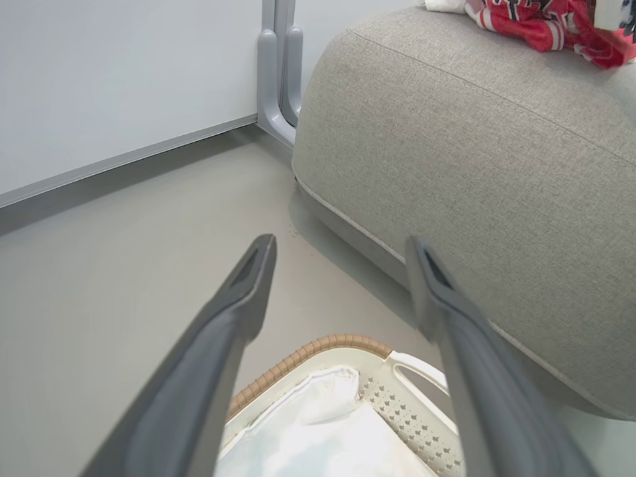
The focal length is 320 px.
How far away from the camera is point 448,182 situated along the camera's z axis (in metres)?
0.34

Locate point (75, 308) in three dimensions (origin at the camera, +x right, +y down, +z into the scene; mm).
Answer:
(-333, 96, 445)

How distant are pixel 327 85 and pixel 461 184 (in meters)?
0.20

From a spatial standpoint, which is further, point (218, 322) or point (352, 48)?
point (352, 48)

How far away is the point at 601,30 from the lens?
0.30 meters

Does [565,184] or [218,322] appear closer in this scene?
[218,322]

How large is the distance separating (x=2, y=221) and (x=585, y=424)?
954mm

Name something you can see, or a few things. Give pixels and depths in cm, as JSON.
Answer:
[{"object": "seat", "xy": [536, 166], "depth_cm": 28.5}, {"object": "clothing", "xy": [536, 23], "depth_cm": 32.6}]

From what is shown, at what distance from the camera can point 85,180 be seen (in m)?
0.61

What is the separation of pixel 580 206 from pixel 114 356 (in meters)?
0.54

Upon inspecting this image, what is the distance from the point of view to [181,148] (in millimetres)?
723

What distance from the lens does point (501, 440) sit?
0.06m

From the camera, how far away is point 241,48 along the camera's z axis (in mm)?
607

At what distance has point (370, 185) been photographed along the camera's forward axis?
40.9 centimetres

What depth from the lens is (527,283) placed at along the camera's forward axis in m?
0.32

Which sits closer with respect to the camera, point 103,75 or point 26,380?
point 26,380

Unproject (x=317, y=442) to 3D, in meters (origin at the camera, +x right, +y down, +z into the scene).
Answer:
(-0.001, 0.216, 0.329)

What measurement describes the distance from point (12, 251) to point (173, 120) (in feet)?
1.08
